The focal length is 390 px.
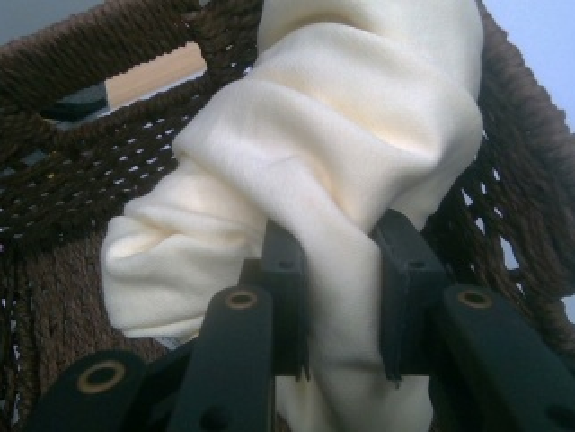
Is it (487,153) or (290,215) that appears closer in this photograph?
(290,215)

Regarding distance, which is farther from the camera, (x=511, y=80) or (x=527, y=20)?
(x=527, y=20)

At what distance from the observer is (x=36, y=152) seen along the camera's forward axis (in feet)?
0.637

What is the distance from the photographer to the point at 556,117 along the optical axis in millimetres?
103

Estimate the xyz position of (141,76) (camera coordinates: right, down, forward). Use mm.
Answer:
(-121, -115, 324)

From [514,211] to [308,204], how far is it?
8.1 cm

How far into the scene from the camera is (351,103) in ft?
0.307

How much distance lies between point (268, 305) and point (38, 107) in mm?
158

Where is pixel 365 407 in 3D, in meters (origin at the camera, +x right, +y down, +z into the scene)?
(0.019, 0.046, 0.094)

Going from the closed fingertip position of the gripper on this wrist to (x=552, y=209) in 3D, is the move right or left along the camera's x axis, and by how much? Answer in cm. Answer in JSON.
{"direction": "right", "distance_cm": 6.4}

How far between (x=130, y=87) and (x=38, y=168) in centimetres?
14.4

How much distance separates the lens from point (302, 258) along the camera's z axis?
0.275ft

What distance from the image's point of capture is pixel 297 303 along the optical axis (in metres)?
0.078

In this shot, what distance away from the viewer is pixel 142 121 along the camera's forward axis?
0.658ft

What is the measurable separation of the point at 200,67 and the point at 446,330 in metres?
0.291

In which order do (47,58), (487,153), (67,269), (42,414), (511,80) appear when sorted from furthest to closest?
(67,269) → (47,58) → (487,153) → (511,80) → (42,414)

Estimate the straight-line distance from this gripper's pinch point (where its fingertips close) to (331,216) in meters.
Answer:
0.027

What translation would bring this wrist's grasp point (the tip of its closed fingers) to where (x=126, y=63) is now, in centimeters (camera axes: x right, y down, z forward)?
(-8.0, -7.2, 5.3)

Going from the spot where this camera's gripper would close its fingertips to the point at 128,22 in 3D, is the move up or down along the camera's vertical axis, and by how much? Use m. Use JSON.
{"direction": "up", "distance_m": 0.082}

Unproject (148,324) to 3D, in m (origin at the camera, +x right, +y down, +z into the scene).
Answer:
(-0.037, 0.029, 0.105)

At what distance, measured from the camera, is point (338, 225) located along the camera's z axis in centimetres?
8.7

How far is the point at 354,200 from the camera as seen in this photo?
90mm

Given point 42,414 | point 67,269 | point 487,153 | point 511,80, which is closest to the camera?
point 42,414

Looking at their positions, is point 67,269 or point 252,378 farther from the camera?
point 67,269

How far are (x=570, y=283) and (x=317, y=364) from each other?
8.0cm

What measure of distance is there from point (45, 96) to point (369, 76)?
14.4 centimetres

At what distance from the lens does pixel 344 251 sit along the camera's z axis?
0.281ft
